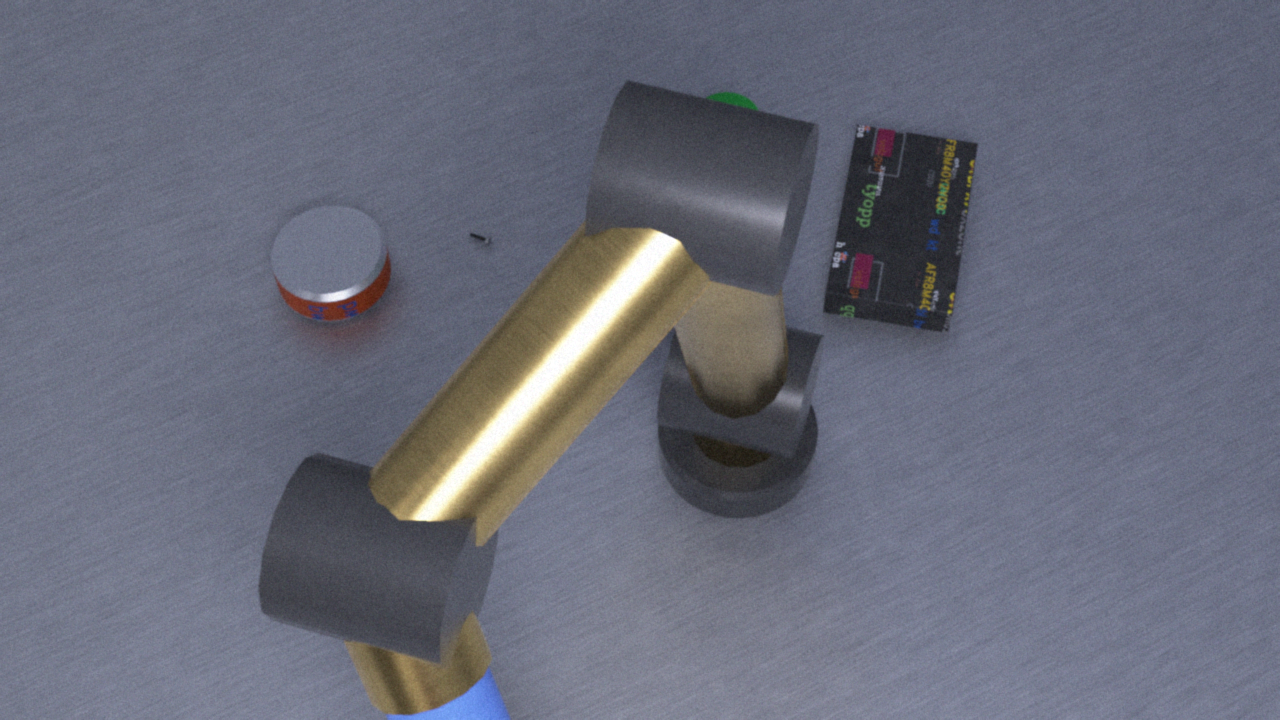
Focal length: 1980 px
What's the camera's distance to the can at (331, 263)?
A) 1.4 m
B) 1.0 m
C) 0.7 m
A)

Tell me the distance between the camera and the box at (901, 229).
A) 0.4 m
B) 1.5 m
C) 0.8 m
D) 0.2 m
B)

camera to pixel (954, 198) distance pls
A) 0.5 m
B) 2.6 m
C) 0.8 m
D) 1.5 m
D)

